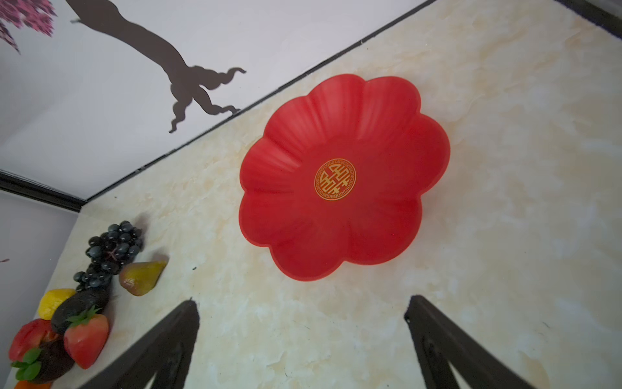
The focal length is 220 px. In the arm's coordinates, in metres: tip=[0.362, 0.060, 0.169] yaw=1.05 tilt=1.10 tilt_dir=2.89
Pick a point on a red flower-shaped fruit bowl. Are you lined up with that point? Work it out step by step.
Red flower-shaped fruit bowl: at (292, 216)
Going straight down, the gripper lands at: (378, 327)
Gap right in the picture ≈ -0.091 m
Gap up in the picture ≈ 0.123 m
Picture right, in the arm's axes = (cos(yaw), sin(yaw)) = (cos(1.05), sin(1.05)) = (0.498, 0.867)
Picture up, in the arm's axes = (-sin(yaw), cos(yaw)) = (-0.867, 0.498)
Move = gap right × picture right + gap up × picture up = -0.091 × (0.498, 0.867) + 0.123 × (-0.867, 0.498) = (-0.152, -0.018) m
Goal = tip + move = (0.362, 0.060) + (-0.152, -0.018) = (0.210, 0.042) m
Length of the move = √((-0.152)² + (-0.018)²) = 0.153 m
Lined up (within 0.02 m)? 0.153 ≥ 0.02, so no
